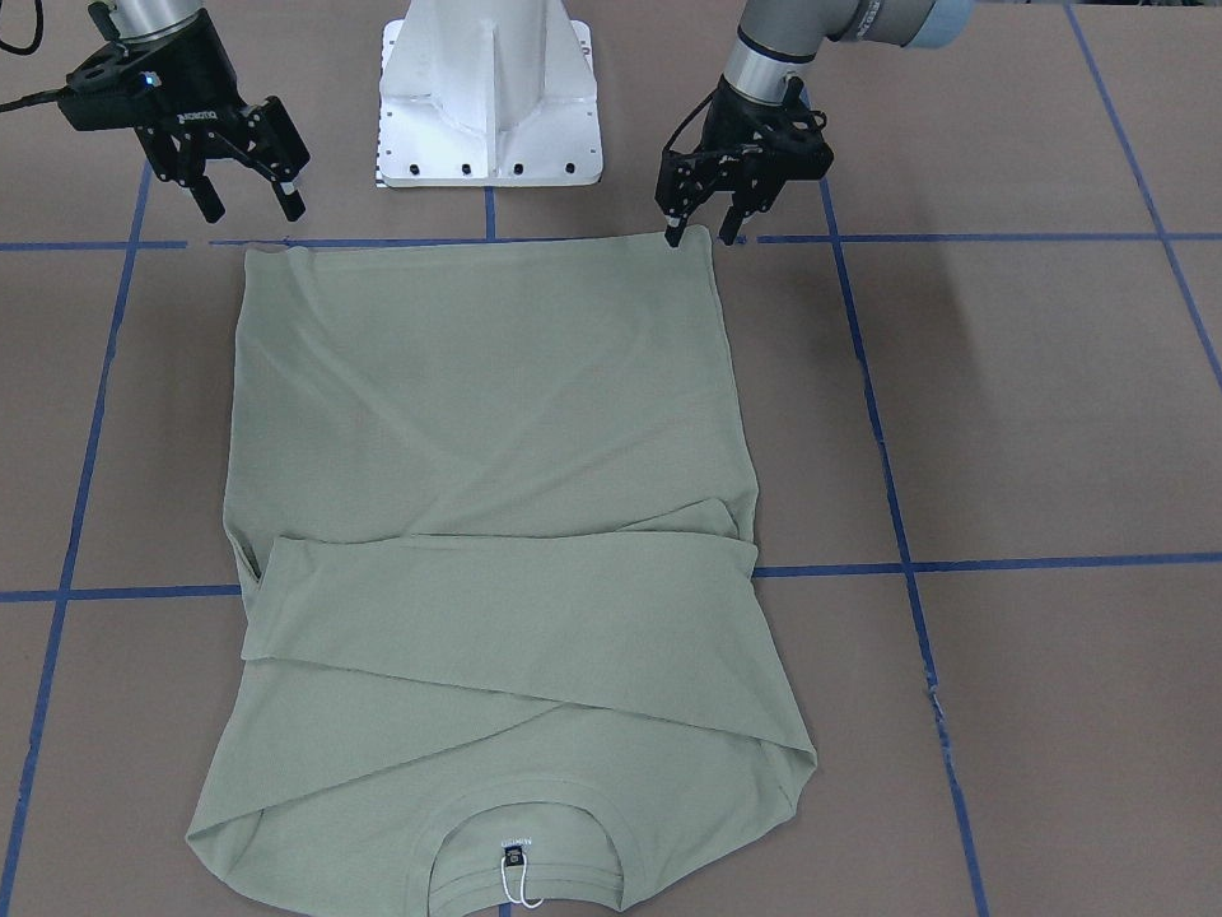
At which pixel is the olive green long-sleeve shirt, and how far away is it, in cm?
(508, 645), 80.1 cm
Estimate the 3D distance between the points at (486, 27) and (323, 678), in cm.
66.9
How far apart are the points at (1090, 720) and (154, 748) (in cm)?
83.7
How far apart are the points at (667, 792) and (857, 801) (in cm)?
16.5
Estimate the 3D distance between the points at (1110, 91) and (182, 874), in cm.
137.9
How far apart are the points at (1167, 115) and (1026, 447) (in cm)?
56.3
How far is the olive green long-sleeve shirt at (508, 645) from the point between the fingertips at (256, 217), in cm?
45.3
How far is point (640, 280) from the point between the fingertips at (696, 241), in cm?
7.4
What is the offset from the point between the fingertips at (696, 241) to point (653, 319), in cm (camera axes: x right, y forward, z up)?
-4.8, -0.2, -8.5
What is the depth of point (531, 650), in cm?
79.1
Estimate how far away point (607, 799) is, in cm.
75.3
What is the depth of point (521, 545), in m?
0.84
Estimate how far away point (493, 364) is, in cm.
92.6
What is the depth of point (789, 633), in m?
0.82
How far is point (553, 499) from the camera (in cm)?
86.9
